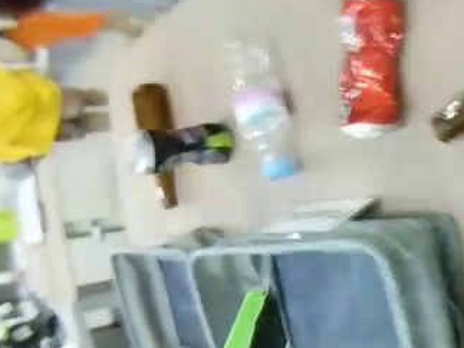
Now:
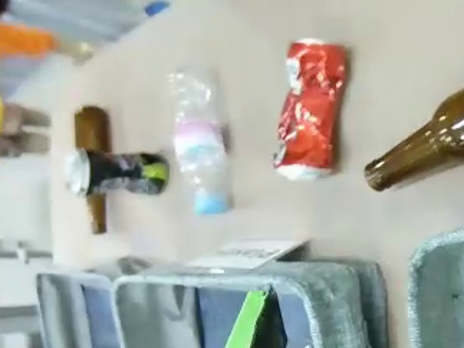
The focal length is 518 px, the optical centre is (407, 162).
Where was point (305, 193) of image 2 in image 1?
[373, 149]
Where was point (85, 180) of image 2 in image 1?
[150, 159]
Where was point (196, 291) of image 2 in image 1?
[272, 256]
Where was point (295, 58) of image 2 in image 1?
[348, 15]
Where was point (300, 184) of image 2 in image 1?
[368, 141]
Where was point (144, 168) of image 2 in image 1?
[209, 140]
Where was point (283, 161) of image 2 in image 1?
[349, 120]
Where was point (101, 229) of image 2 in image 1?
[172, 203]
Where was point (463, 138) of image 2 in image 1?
out of view
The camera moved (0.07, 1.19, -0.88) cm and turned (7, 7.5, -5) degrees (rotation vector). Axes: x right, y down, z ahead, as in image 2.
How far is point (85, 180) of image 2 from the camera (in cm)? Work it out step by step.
In image 1: (150, 159)
Lens distortion: too large to triangulate
Estimated depth: about 51.8 cm
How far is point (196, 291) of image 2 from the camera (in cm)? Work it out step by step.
In image 1: (272, 256)
Lens distortion: too large to triangulate
Estimated depth: about 55.6 cm
